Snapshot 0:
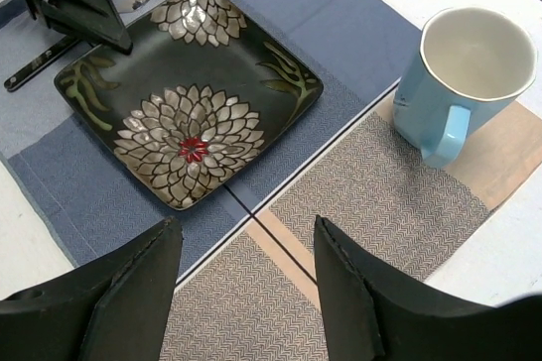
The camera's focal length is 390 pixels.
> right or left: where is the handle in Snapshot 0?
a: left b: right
b: right
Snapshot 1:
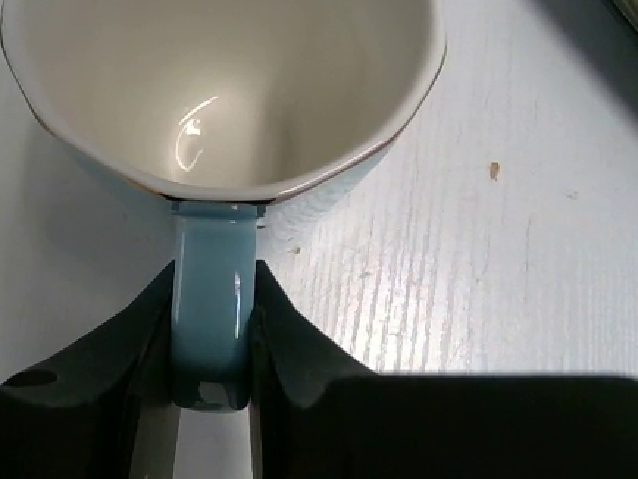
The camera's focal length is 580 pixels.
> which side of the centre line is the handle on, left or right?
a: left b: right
a: left
